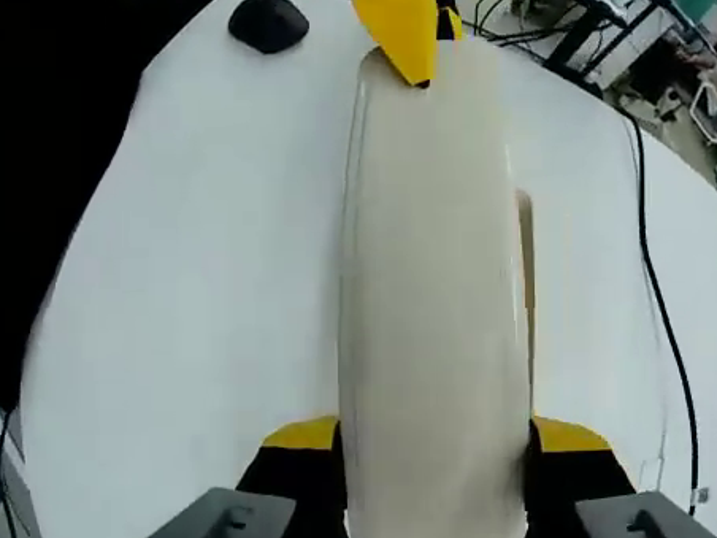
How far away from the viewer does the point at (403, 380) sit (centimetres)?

8.7

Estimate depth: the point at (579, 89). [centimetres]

32.0

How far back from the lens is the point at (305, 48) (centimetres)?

27.3

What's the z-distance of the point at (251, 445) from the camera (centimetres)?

17.8

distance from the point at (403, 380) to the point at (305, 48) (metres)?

0.313

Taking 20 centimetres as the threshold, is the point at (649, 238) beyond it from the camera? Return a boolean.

true

